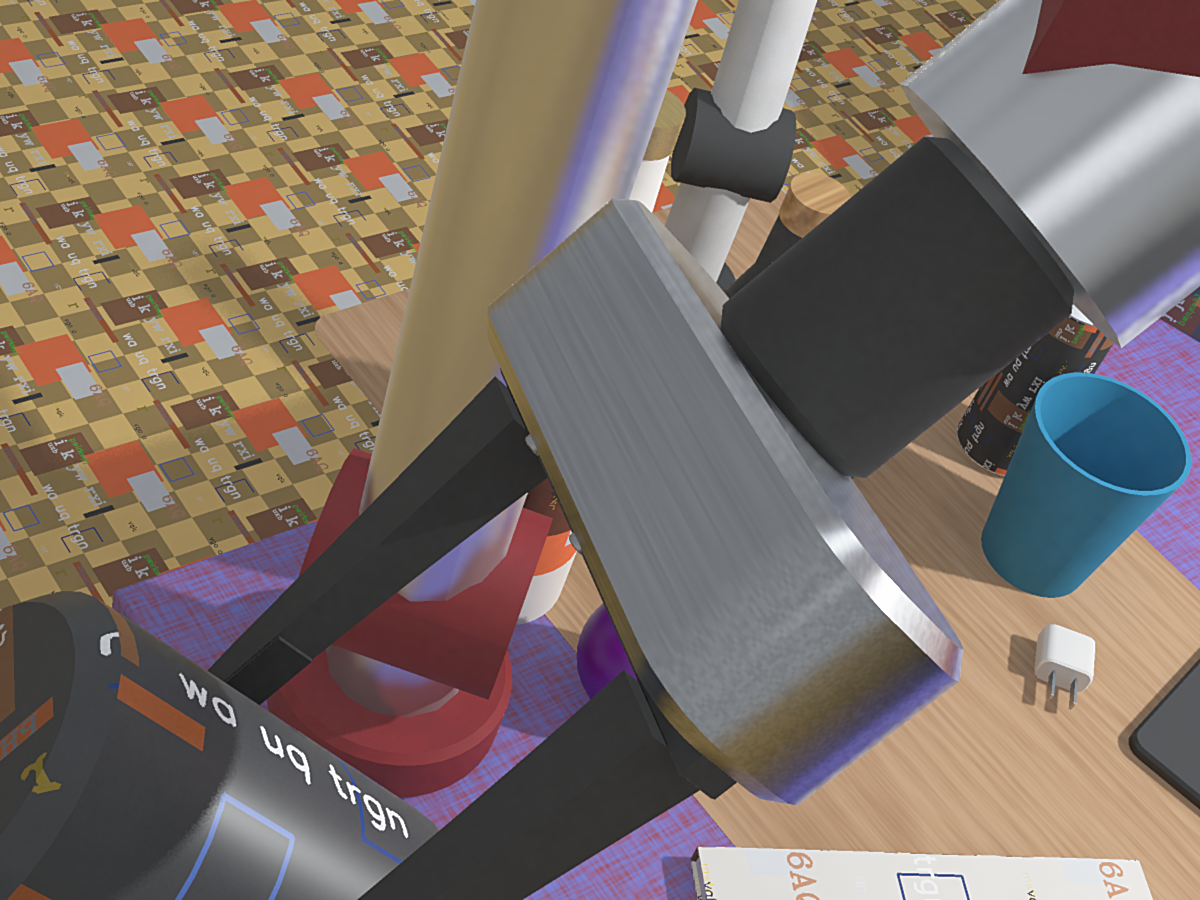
Which is closer to the camera if you compare the point at (1163, 377) and the cup at (1065, 504)? Answer: The cup at (1065, 504)
Guess how far the charger at (1064, 660) is from the lens. Answer: 39.2in
Give the depth of the point at (712, 490) relative to the camera. Answer: 12.8in
depth from camera for the point at (1088, 115) Answer: 12.6in
Estimate the distance between the camera and the point at (583, 449). Answer: 14.0in
Estimate how far from the lens the point at (538, 698) is. Answer: 35.9in
